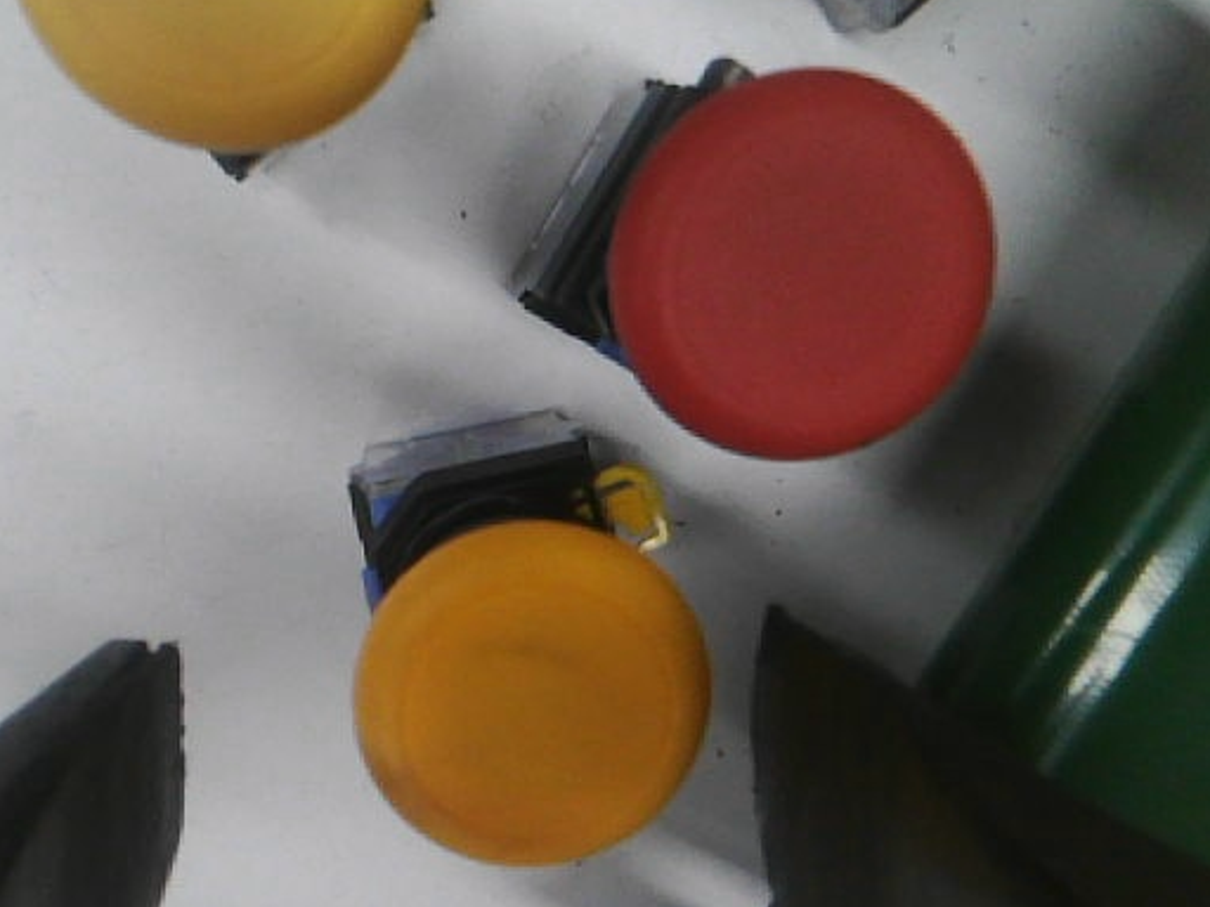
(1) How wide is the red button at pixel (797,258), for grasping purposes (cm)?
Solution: 3.9 cm
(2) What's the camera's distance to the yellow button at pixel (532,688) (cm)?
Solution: 12.1 cm
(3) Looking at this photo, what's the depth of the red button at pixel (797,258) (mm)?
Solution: 113 mm
